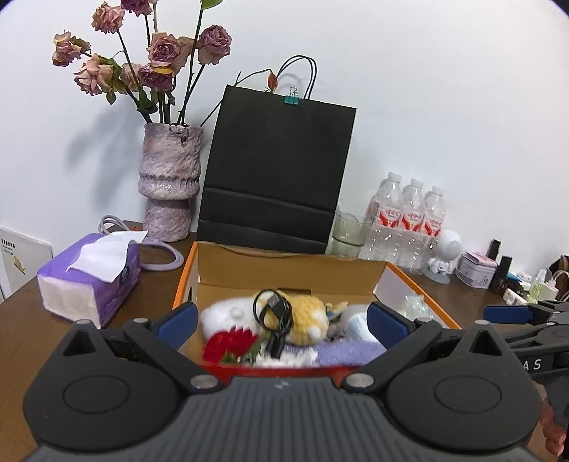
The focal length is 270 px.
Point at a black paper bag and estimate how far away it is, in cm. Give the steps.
Position in the image: (277, 162)
Edge pixels: (208, 161), (340, 186)
Size in pixels = sqrt((340 - 208)^2 + (186 - 161)^2) = 134 px
True size ≈ 24.8 cm
Depth = focal length * true size / size in pixels = 270 * 24.8 / 134 = 50.0 cm
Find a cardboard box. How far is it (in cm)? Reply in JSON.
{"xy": [218, 272], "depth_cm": 40.0}
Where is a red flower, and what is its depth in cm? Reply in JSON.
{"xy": [235, 342], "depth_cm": 19.1}
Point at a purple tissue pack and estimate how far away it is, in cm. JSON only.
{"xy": [72, 294], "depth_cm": 22.6}
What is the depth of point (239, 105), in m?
0.443
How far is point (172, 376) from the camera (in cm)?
6.0
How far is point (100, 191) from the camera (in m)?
0.589
